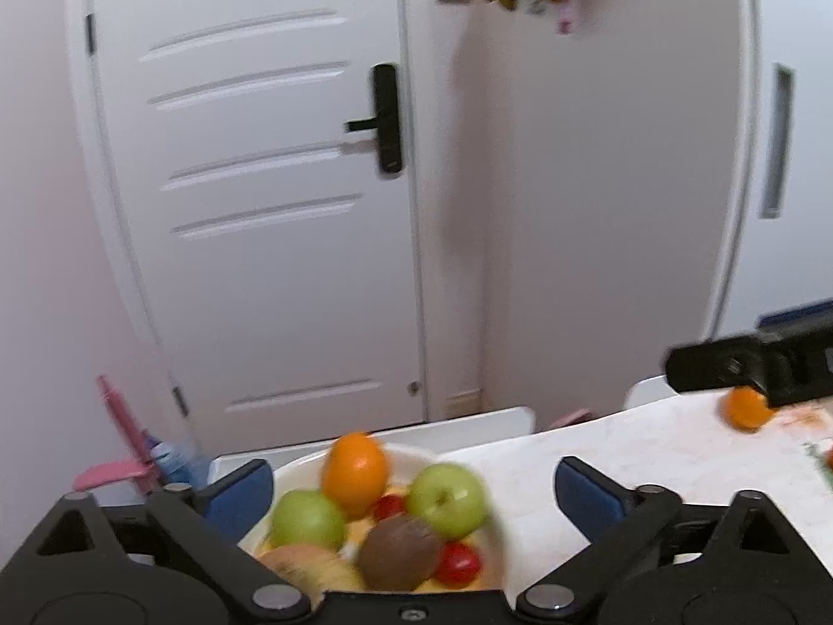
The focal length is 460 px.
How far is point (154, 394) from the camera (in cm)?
123.6
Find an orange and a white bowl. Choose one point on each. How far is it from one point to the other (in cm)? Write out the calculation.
Orange: pixel (356, 467), depth ≈ 31.6 cm
White bowl: pixel (408, 461), depth ≈ 35.9 cm
Offset across the image ≈ 3.6 cm
Depth offset = 35.9 - 31.6 = 4.3 cm
Distance = √(offset across the image² + depth offset²) = √(3.6² + 4.3²) = 5.6 cm
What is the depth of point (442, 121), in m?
1.050
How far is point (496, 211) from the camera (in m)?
1.135
